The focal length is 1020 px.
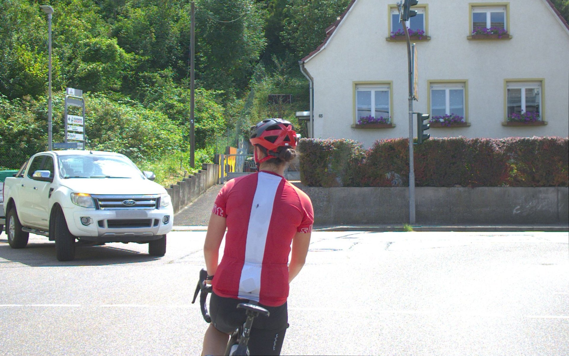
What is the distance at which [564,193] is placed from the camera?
29.0 m

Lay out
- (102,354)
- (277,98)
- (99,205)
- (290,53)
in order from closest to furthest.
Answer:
(102,354), (99,205), (277,98), (290,53)

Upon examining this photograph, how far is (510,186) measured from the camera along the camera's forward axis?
29.4 metres

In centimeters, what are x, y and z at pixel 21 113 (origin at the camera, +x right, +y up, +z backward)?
(-874, 201, -3399)

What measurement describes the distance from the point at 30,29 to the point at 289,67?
23.6 meters

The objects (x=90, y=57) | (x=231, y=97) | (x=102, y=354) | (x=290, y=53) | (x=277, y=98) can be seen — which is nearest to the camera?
(x=102, y=354)

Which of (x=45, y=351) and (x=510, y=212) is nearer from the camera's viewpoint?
(x=45, y=351)

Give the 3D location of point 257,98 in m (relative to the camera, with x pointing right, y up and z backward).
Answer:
(-1.39, 4.20, -56.80)

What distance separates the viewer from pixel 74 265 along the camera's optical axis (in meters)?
15.6

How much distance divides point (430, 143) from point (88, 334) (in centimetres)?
2113

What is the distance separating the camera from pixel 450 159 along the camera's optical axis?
96.2 feet

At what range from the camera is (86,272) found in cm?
1452

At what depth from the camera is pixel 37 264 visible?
1593 cm

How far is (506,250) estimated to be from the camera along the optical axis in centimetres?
1809

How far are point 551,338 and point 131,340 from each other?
12.1 ft

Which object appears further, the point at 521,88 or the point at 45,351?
the point at 521,88

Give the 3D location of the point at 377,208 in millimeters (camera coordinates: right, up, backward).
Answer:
(2773, -981, -29617)

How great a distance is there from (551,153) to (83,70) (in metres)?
22.8

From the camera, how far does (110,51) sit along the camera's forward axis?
45188 millimetres

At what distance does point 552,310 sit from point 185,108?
124 feet

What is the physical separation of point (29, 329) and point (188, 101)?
38941 mm

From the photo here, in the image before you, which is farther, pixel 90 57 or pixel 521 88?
pixel 90 57

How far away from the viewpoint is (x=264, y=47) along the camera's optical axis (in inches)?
2209
